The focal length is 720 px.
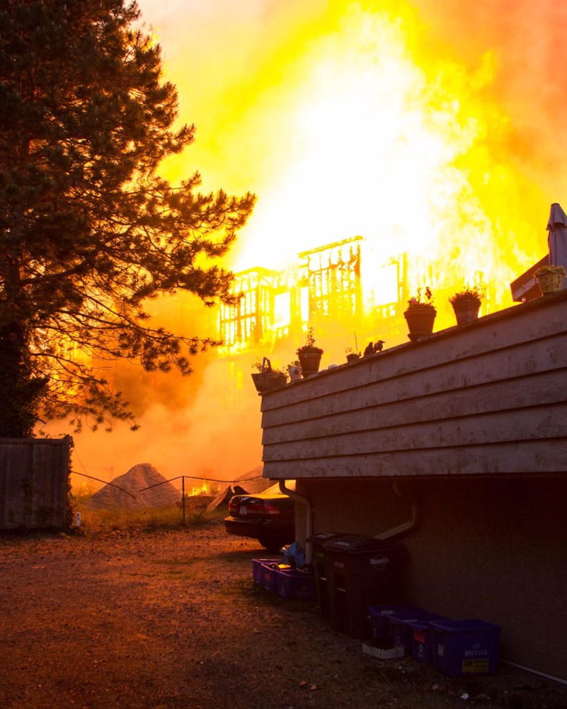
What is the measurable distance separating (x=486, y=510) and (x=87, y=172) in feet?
43.5

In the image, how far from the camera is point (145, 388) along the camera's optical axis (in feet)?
166

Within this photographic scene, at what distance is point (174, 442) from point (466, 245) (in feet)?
89.6

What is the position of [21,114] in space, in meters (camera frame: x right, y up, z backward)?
(-5.84, 5.36, -16.25)

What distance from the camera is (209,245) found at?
62.3 ft

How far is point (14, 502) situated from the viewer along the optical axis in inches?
677

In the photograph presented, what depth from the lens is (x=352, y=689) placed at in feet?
17.9

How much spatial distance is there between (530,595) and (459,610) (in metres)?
1.12

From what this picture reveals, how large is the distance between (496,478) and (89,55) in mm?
15247

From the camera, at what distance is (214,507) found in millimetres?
22382

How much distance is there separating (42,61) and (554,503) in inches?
634

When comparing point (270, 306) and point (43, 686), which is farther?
point (270, 306)

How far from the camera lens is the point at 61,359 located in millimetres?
19610

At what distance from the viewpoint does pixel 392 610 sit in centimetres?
698

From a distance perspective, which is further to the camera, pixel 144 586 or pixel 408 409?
pixel 144 586

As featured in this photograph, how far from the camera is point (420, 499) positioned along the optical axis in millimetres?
7368

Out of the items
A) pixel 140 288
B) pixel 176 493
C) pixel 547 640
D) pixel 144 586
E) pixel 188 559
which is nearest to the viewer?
pixel 547 640

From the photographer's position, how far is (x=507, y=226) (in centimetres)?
2050

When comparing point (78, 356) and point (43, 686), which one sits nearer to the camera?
point (43, 686)

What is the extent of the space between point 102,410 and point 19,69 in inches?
343

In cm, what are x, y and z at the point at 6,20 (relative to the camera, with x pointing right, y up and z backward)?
(-618, 748, -1627)

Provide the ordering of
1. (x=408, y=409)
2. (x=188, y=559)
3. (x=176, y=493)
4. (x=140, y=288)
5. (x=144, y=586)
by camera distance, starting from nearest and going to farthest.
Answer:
(x=408, y=409), (x=144, y=586), (x=188, y=559), (x=140, y=288), (x=176, y=493)

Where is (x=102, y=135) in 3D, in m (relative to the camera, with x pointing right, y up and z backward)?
(-4.01, 4.87, -16.17)
